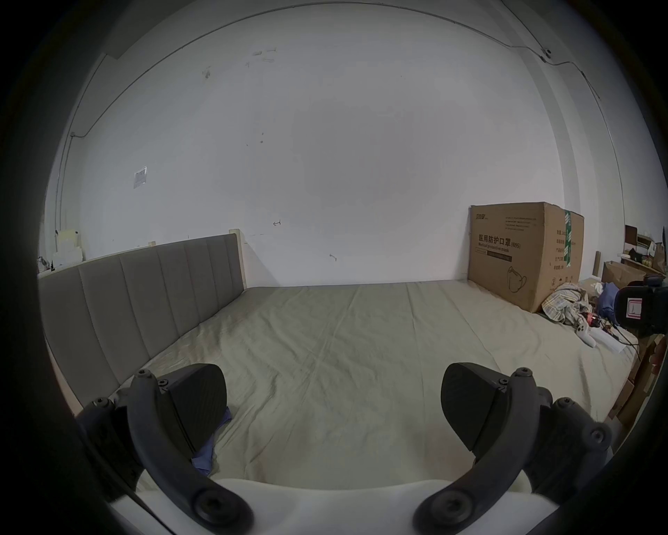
(1) the depth at the surface at <223, 159>? (Unit: centimeters)
Solution: 105.3 cm
(2) How far off is the surface at <215, 363> from whoever took this picture? (Unit: centimeters)
Solution: 45.5 cm
(3) closest to cam between the surface at <446, 334> and the surface at <324, 102>?
Solution: The surface at <446, 334>
(4) i need the depth for the surface at <492, 282>
(Unit: centimeters)
Solution: 89.7 cm
(5) What's the z-distance of the surface at <419, 371> from the camera? (Unit: centimeters)
Solution: 42.3 cm
(6) What depth does the camera see the surface at <425, 223> at? (Unit: centimeters)
Solution: 111.0 cm
